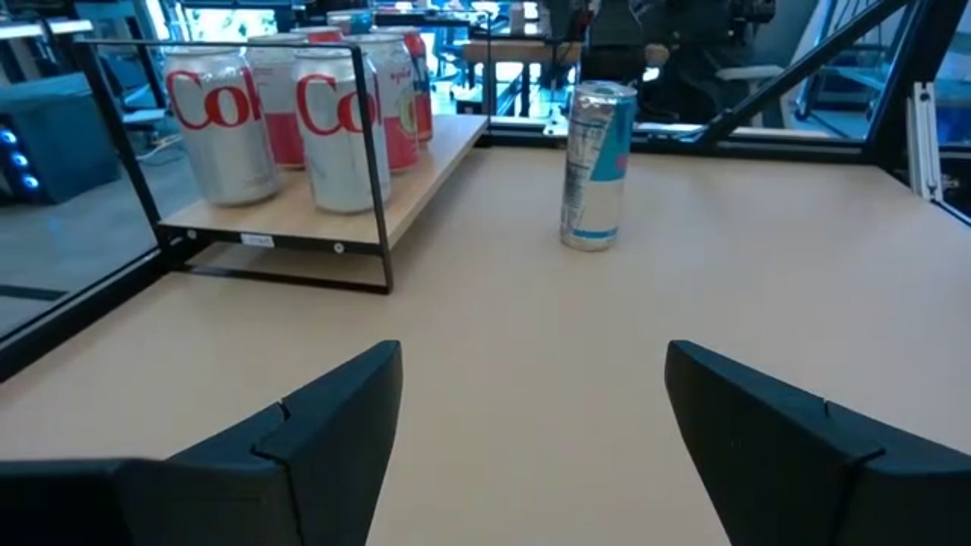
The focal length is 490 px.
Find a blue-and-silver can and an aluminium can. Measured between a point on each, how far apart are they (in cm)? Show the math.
Blue-and-silver can: at (604, 100), depth ≈ 38.7 cm
Aluminium can: at (210, 84), depth ≈ 36.6 cm
Gap across the image ≈ 30.1 cm
Depth gap = 38.7 - 36.6 = 2.1 cm
Straight-line distance = √(gap across the image² + depth gap²) = √(30.1² + 2.1²) = 30.2 cm
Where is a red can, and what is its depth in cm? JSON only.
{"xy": [405, 31], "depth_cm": 48.7}
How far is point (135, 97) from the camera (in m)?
3.595
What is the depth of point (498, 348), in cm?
34.0
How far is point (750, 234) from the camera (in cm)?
49.4
